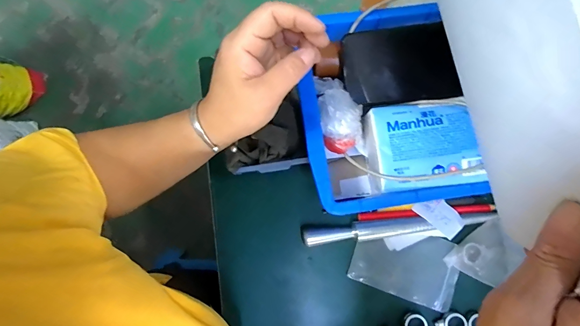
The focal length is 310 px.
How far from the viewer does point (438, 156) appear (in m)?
0.299

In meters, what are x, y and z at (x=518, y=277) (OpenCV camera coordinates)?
(0.115, 0.058, 0.158)

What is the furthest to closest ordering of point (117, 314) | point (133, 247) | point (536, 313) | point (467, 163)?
point (133, 247)
point (467, 163)
point (117, 314)
point (536, 313)

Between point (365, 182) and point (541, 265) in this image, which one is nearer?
point (541, 265)

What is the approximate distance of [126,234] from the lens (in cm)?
107.4

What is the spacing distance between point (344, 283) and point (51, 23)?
5.229 ft

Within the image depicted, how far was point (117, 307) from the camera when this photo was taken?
0.185 m

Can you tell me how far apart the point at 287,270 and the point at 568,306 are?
0.982 feet

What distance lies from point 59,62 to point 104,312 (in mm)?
1536

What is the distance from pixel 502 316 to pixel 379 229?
209 millimetres

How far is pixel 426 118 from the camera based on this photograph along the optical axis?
0.306 m

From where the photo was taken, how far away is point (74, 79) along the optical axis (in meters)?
1.250

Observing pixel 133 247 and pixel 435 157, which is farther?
pixel 133 247

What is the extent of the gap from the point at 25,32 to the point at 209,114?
1.508 m

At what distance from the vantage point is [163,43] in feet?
4.074

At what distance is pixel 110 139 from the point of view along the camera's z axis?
0.295m

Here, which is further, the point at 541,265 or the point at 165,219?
the point at 165,219

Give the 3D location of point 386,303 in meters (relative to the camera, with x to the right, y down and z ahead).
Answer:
(0.115, 0.167, 0.374)

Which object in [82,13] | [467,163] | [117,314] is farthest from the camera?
[82,13]

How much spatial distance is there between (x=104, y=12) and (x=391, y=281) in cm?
153.8

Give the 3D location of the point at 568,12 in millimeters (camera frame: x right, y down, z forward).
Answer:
(110, -59, 124)

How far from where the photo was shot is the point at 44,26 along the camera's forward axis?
1287mm

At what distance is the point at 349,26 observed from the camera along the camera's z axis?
13.22 inches
